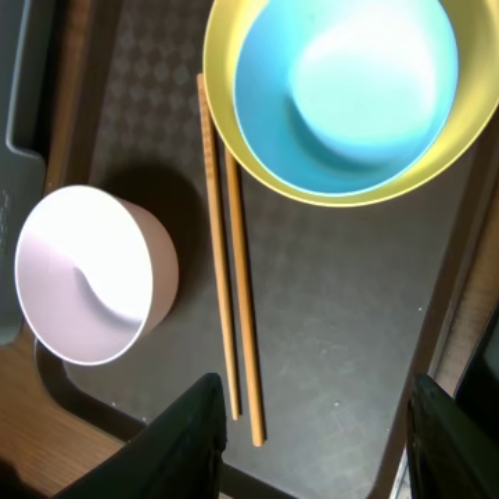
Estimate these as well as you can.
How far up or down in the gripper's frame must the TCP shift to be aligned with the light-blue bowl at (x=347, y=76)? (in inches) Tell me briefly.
Go 2.0 inches up.

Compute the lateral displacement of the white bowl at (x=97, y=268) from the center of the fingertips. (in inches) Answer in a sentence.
Centering the tool tip on the white bowl at (x=97, y=268) calls for a sideways translation of 6.5 inches left.

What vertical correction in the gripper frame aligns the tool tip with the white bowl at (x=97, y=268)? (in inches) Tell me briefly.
Move 3.4 inches down.

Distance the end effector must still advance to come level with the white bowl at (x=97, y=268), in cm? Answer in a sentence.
The fingertips would come level with the white bowl at (x=97, y=268) after a forward move of 23.5 centimeters.

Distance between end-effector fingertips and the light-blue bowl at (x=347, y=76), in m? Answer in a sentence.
The gap between the jaw tips and the light-blue bowl at (x=347, y=76) is about 0.227 meters.

